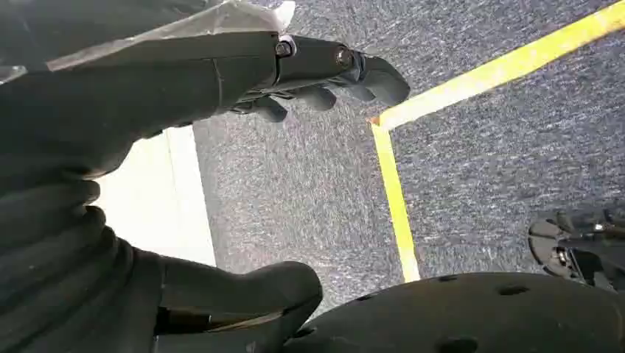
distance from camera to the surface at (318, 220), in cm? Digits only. 82.1
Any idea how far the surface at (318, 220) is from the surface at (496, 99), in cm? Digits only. 49.5
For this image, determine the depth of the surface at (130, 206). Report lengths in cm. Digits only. 120.1
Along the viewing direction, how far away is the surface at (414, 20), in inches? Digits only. 22.0
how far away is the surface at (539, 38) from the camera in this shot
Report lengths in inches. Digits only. 16.9
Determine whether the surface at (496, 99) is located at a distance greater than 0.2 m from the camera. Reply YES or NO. YES
